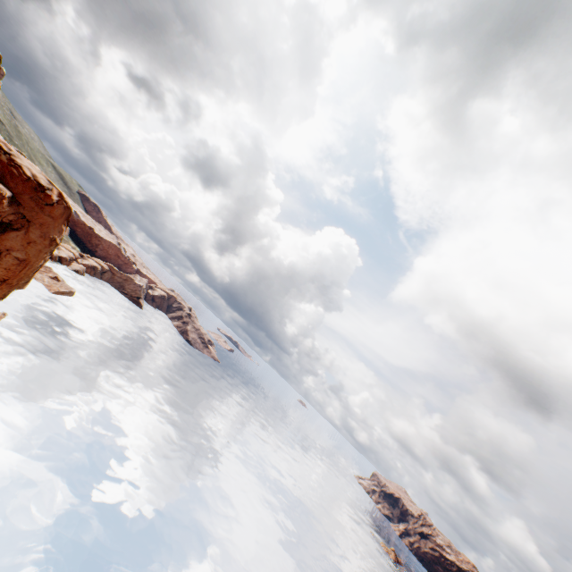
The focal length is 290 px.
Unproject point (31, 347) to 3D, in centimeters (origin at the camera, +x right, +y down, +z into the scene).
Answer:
(-3848, 926, 4328)

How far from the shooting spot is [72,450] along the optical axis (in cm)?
3328

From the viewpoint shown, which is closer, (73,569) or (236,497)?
(73,569)

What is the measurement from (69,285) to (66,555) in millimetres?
63937

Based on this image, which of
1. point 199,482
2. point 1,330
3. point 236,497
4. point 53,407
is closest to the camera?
point 53,407

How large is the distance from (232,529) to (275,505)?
21852mm

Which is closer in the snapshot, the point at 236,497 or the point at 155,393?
the point at 236,497

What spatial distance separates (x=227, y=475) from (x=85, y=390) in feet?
103

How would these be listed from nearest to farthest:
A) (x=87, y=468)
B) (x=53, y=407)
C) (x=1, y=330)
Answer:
(x=87, y=468) → (x=53, y=407) → (x=1, y=330)

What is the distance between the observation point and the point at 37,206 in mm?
44969

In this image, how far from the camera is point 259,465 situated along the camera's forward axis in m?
74.6

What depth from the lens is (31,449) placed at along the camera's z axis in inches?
1164

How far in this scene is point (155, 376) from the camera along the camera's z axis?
7069cm

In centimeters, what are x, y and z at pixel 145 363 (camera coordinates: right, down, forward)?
(-3571, 1961, 7256)

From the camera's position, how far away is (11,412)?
1232 inches

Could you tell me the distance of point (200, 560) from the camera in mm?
34250

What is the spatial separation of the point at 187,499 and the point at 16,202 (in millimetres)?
50217

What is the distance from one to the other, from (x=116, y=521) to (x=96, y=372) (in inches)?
1112

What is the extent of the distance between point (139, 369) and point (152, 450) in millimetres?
26423

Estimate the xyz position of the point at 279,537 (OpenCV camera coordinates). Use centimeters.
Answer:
(-123, 4605, 5234)

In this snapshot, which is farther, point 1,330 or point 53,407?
point 1,330

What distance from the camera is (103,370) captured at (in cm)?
5369

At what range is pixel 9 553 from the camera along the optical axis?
2128 centimetres
